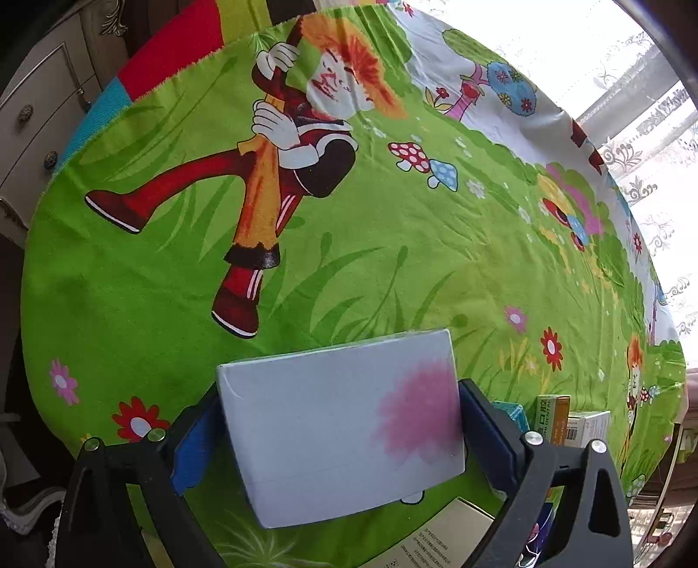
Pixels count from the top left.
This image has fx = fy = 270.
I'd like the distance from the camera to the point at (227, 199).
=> Approx. 5.1 inches
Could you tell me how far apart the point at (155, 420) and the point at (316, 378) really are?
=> Approx. 3.5 inches
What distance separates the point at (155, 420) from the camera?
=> Approx. 3.9 inches
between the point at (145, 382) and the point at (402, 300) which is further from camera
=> The point at (402, 300)
